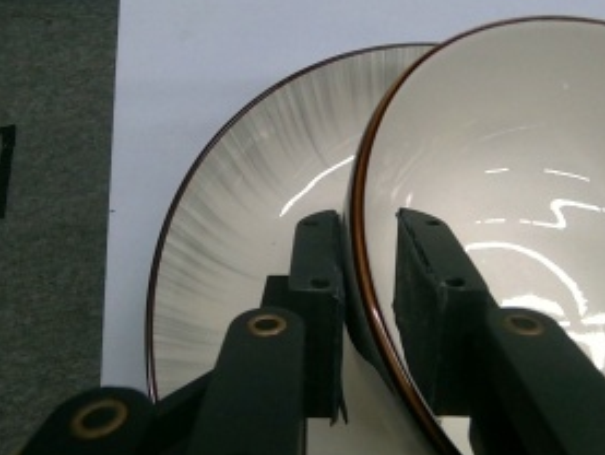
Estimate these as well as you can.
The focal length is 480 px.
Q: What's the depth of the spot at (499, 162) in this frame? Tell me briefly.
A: I'd estimate 0.139 m.
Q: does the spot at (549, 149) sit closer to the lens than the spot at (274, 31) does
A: Yes
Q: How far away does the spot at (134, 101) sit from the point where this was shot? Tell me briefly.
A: About 0.176 m from the camera.
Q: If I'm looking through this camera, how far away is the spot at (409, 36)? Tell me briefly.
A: 0.204 m or so.
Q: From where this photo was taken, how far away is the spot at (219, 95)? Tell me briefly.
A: About 0.181 m from the camera.
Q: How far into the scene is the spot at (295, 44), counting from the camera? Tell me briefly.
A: About 0.196 m.
